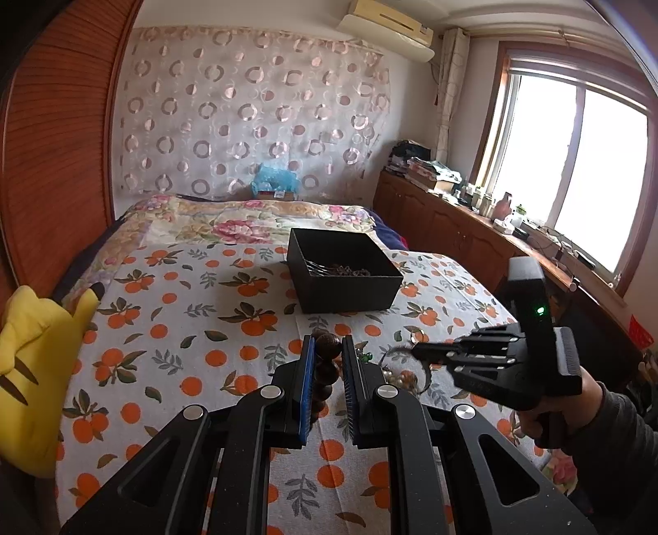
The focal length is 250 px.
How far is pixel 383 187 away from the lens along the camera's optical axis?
2.235 metres

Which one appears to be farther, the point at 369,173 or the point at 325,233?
the point at 369,173

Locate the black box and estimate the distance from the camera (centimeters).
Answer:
[343, 280], 29.2 centimeters

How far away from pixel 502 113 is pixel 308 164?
178.1cm

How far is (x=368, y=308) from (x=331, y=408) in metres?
0.157

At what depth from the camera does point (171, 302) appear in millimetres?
267

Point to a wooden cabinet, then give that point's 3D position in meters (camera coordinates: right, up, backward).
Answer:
[452,230], at (0.839, 0.337, -1.545)

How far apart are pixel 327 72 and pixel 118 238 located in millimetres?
1922

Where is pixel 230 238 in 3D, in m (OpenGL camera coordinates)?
(-0.417, 0.177, -1.013)

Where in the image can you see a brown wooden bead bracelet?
(326, 370)

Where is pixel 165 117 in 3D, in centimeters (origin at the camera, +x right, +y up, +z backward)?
(-125.4, 125.4, -133.9)

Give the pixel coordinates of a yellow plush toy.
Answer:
(37,370)

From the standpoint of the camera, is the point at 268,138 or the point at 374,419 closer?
the point at 374,419

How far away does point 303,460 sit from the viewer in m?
0.162

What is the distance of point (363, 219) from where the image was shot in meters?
1.500

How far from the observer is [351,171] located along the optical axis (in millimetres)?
2134

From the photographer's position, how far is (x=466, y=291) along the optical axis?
0.453 meters

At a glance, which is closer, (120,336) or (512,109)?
(120,336)

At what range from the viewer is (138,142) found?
1.353m

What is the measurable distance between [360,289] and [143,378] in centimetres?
26.2

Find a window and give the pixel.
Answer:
(576, 176)

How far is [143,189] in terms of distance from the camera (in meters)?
1.588
